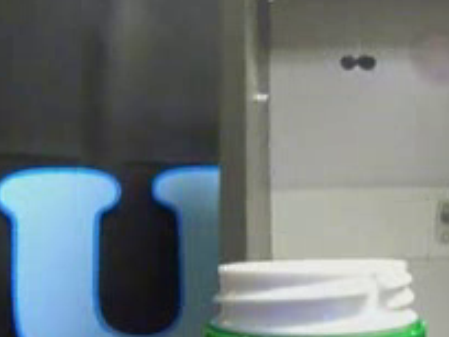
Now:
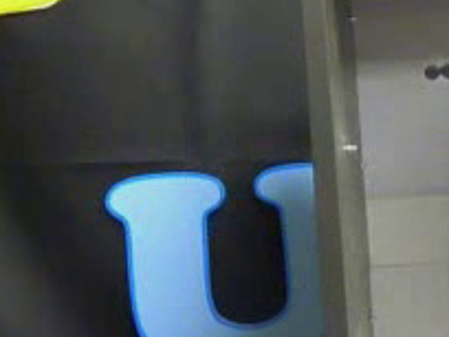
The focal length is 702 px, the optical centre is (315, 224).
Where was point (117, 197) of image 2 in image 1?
[7, 189]
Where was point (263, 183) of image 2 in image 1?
[161, 186]
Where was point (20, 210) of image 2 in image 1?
out of view
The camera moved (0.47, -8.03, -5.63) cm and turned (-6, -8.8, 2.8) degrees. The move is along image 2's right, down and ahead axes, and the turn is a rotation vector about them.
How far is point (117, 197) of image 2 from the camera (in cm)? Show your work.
In image 1: (7, 189)
Lens distortion: too large to triangulate
Depth by eye ≈ 90.7 cm
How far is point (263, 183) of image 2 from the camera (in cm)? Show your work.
In image 1: (161, 186)
Lens distortion: too large to triangulate
Depth by eye ≈ 90.6 cm
